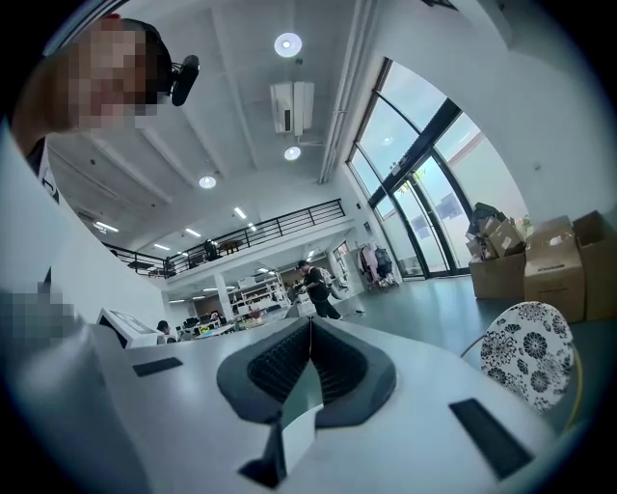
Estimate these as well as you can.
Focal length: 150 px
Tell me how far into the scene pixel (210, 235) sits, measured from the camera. ~7.55 m
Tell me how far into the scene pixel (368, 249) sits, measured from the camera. ~4.17 m
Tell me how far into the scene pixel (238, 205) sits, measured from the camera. ~5.52 m
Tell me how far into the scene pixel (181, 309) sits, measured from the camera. ~6.80 m
